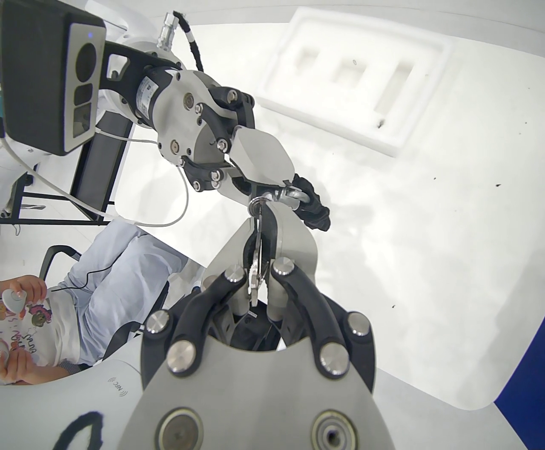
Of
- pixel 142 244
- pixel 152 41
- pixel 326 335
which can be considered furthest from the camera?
pixel 142 244

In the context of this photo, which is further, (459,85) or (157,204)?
(157,204)

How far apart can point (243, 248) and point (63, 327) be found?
35.94 inches

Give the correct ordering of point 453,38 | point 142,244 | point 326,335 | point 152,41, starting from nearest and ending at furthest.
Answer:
1. point 326,335
2. point 152,41
3. point 453,38
4. point 142,244

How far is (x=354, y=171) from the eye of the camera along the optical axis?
1.262 ft

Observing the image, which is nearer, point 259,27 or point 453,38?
point 453,38

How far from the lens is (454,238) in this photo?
0.317 meters

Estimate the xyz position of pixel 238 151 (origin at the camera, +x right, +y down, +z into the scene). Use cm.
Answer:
(-1.7, -4.2, 13.4)

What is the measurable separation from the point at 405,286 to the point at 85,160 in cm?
149.5

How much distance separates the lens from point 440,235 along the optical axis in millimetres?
326

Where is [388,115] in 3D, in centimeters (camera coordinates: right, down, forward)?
(21.2, -17.3, 33.6)

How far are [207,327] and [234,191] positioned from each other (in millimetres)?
117

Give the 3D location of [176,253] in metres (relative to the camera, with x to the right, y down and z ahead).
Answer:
(-0.343, 0.144, 0.785)

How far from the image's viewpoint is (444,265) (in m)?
0.321

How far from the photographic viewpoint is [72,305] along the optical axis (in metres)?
0.680

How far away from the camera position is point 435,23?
0.824 m

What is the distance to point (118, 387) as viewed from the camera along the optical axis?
0.290 m

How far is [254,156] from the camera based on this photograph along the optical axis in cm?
13.5

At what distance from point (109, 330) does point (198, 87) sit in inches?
33.67

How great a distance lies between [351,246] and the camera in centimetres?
38.0

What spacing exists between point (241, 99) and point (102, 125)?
1.234 metres

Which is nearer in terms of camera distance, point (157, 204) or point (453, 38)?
point (453, 38)

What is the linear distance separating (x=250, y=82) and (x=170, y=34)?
34.1 cm
